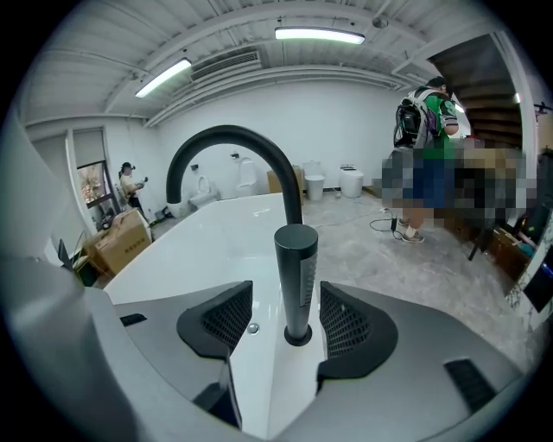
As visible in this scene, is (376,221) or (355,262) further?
(376,221)

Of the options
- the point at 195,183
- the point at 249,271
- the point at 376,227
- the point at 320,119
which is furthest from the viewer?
the point at 195,183

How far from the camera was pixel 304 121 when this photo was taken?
7.678 ft

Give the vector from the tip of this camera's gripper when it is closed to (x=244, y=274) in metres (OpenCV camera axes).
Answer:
(-0.265, 0.338, 0.760)

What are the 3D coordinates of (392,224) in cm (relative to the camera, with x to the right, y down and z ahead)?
(106.3, 5.5, 104.9)

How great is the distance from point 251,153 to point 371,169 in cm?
283.1

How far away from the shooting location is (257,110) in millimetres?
2266

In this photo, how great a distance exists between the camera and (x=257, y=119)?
2.35 meters

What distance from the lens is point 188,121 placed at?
2294 millimetres

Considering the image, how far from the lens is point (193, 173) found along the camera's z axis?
2866 millimetres

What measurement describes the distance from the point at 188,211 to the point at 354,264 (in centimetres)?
352.3

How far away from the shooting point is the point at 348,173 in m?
2.33

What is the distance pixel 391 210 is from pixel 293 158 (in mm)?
2134

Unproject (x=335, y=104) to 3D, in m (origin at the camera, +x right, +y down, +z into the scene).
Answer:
(1.115, -2.459, 2.125)

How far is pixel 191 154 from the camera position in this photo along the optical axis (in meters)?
0.14

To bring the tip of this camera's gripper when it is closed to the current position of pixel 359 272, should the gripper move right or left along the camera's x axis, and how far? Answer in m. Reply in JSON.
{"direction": "right", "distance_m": 0.590}

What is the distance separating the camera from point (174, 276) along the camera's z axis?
541mm

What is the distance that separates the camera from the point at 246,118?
234.0 centimetres

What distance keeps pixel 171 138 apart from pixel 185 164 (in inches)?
162.88

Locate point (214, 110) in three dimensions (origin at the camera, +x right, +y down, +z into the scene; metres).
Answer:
(-1.545, -2.447, 2.233)

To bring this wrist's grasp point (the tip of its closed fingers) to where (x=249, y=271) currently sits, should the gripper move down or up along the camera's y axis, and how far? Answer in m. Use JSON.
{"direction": "down", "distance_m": 0.323}

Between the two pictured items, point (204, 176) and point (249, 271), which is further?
point (204, 176)

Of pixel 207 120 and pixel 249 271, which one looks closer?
pixel 249 271

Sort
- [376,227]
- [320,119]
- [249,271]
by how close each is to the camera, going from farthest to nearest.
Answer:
[320,119], [376,227], [249,271]

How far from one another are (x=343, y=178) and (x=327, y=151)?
70.5 centimetres

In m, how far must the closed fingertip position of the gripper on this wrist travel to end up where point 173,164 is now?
0.19

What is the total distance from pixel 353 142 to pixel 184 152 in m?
3.30
